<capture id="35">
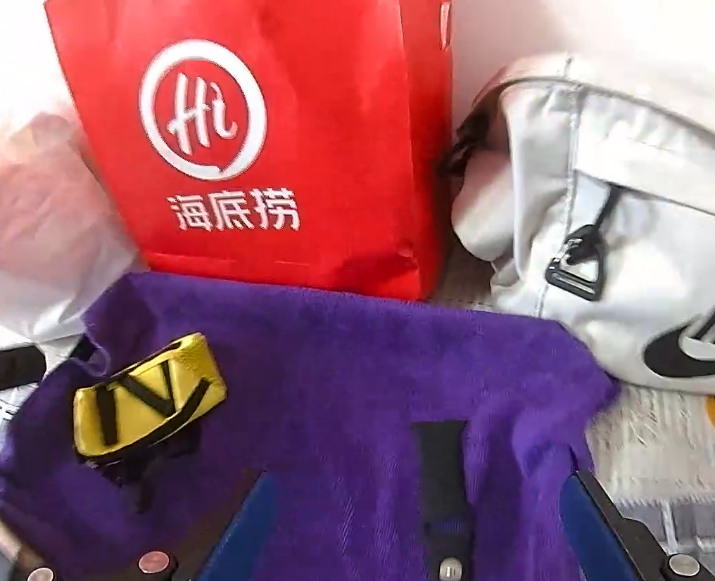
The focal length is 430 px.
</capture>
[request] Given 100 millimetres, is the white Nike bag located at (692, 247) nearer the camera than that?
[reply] No.
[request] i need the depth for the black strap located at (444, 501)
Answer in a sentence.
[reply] The estimated depth of the black strap located at (444, 501) from the camera is 191 millimetres.
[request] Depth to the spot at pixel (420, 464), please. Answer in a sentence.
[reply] From where the picture was taken, the spot at pixel (420, 464) is about 209 millimetres away.
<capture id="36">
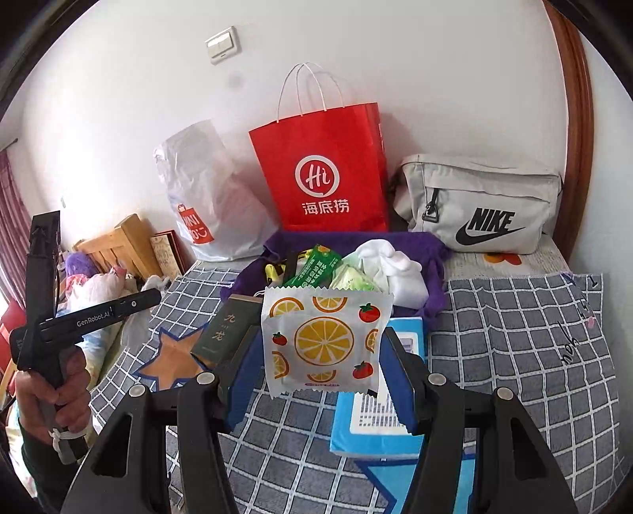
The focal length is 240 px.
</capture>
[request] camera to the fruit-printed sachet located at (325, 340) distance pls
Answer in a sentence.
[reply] In this image, the depth of the fruit-printed sachet located at (325, 340) is roughly 116 millimetres.
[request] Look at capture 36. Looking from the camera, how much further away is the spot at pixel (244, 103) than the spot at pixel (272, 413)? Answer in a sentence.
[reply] The depth gap between the spot at pixel (272, 413) and the farther spot at pixel (244, 103) is 199 millimetres.
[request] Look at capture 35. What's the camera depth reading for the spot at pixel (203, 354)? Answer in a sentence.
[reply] The spot at pixel (203, 354) has a depth from the camera of 267 millimetres.
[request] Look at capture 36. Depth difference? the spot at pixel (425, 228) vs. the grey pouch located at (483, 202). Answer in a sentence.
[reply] The distance from the camera to the spot at pixel (425, 228) exceeds that to the grey pouch located at (483, 202) by 74 millimetres.
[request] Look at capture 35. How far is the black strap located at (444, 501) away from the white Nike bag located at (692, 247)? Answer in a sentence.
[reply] The real-world distance between the black strap located at (444, 501) and the white Nike bag located at (692, 247) is approximately 179 millimetres.
